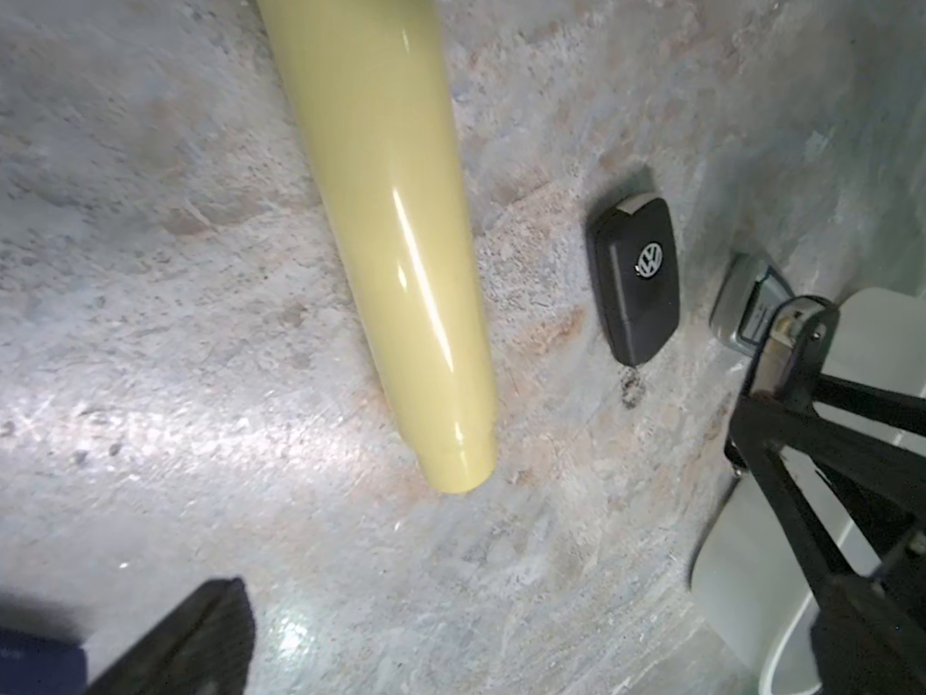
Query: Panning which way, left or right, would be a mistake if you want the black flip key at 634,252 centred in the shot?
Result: left
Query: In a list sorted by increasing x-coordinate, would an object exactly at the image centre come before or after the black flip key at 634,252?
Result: before
